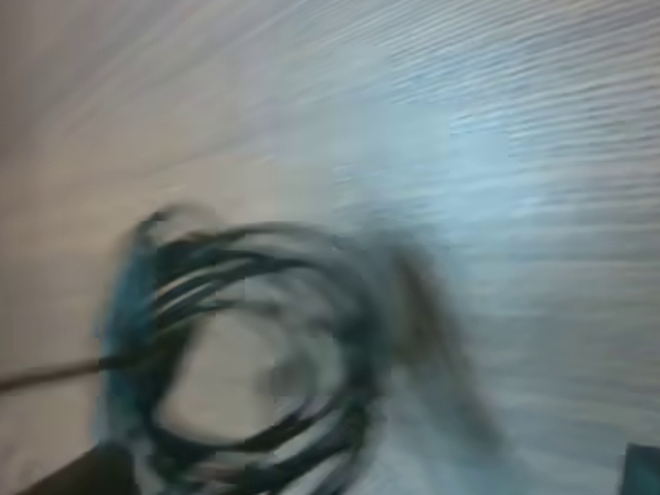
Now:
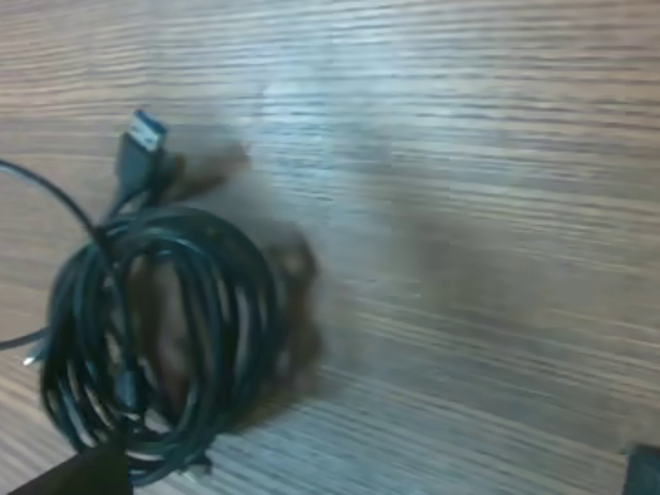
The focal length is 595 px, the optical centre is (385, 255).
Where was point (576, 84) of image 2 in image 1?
[642, 162]
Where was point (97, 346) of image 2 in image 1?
moved
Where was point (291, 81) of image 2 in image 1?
[393, 190]
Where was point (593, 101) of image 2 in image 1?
[659, 174]
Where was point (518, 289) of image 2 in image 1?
[620, 355]
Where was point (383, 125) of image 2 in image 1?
[476, 219]
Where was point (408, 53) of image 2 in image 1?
[488, 154]
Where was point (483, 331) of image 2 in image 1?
[594, 397]
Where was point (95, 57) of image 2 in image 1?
[237, 190]
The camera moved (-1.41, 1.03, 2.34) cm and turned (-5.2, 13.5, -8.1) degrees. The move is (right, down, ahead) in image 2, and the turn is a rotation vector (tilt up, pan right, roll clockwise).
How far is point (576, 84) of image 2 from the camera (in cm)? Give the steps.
Same point in image 1: (642, 162)
Lens distortion: small
With the camera's turn undone = (642, 162) rotated by (5.2, -13.5, 8.1) degrees = (505, 140)
Shift in x = 505 - 576 = -71 px
Pixels from centre = 505 - 385 = 120 px
Depth = (focal length · move right - pixels from centre · move ahead) / shift = (595 · (-1.41) - 120 · 2.34) / (-71) = (-838.95 - 280.8) / (-71) = -1119.75 / (-71) = 15.8 cm
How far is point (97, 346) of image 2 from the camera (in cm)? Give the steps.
Same point in image 1: it moved, so can't triangulate
Estimated depth ≈ 22.1 cm
